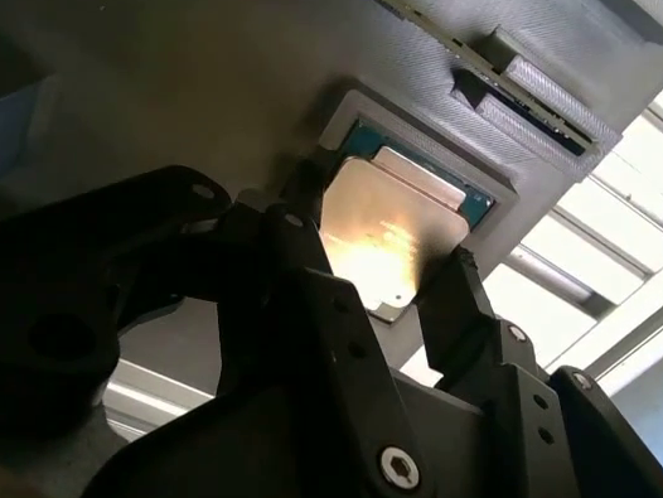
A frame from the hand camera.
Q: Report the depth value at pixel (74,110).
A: Roughly 14.1 centimeters.
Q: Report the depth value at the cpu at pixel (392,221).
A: Roughly 14.3 centimeters.
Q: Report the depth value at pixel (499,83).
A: Roughly 11.2 centimeters.
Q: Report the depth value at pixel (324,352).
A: Roughly 7.5 centimeters.
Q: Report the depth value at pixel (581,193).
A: Roughly 15.7 centimeters.
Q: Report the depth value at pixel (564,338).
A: Roughly 19.0 centimeters.
